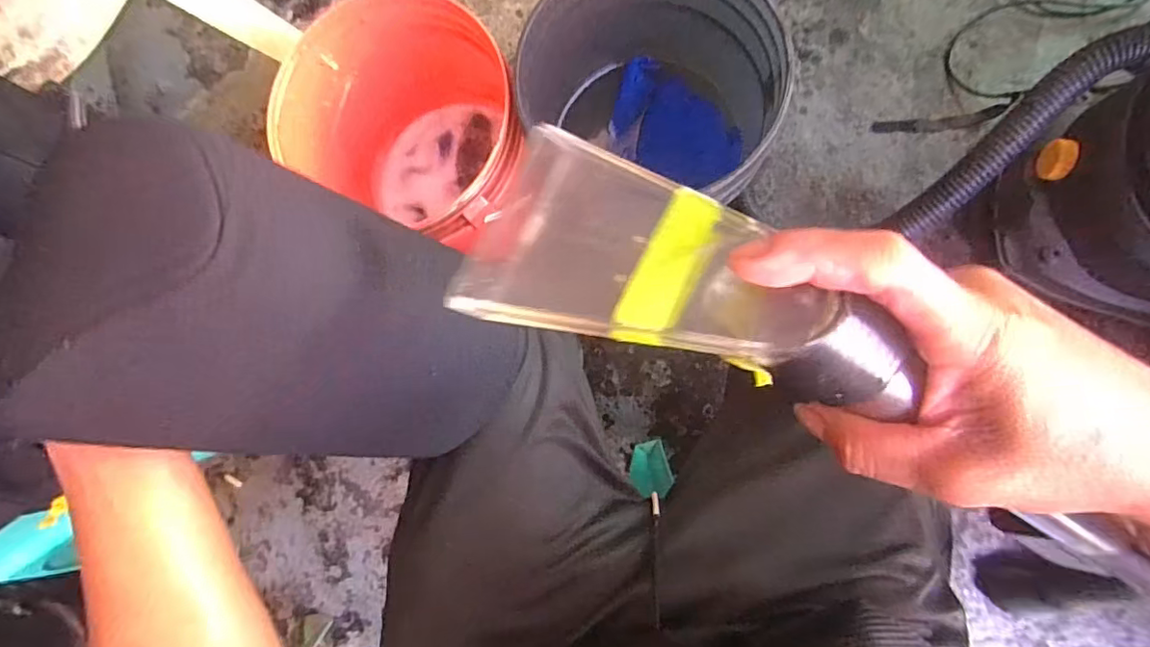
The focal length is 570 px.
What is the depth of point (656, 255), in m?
0.204
